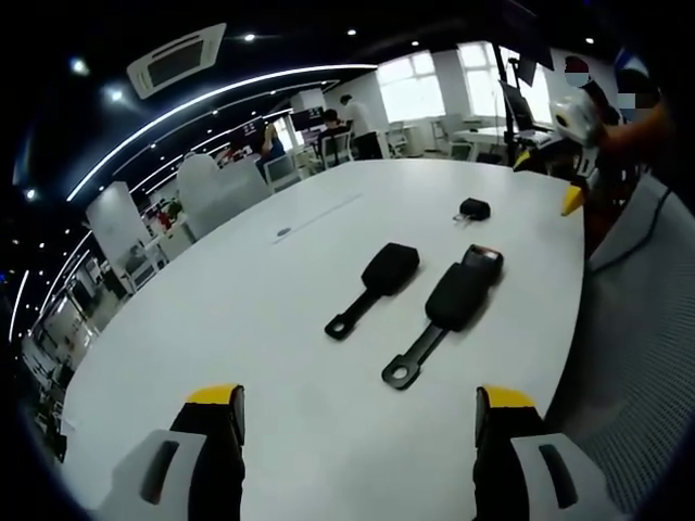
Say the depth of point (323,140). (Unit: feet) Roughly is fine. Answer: 8 feet.
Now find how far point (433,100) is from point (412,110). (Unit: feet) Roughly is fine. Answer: 2 feet.
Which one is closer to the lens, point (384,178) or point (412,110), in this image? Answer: Point (384,178).
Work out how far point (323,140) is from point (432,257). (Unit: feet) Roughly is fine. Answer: 9 feet.
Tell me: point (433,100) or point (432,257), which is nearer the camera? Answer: Point (432,257).
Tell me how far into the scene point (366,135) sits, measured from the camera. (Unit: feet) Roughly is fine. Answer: 9 feet.
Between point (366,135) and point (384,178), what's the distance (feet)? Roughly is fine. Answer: 9 feet.
